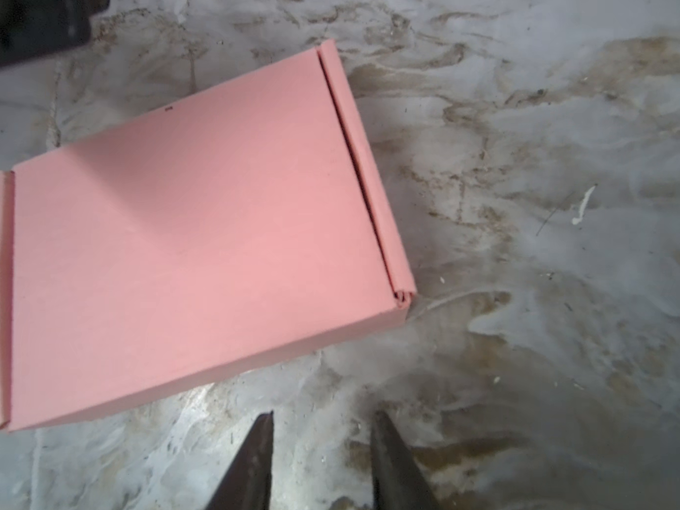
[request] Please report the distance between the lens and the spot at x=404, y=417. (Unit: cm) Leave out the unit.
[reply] 13.4
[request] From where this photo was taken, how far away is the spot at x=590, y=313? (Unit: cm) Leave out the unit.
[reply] 13.4
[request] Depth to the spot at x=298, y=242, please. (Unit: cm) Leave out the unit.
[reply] 11.2
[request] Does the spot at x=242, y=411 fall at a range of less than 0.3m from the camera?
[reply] yes
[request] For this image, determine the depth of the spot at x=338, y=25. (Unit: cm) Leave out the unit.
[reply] 18.1
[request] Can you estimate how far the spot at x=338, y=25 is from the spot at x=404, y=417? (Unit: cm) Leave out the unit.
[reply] 18.8
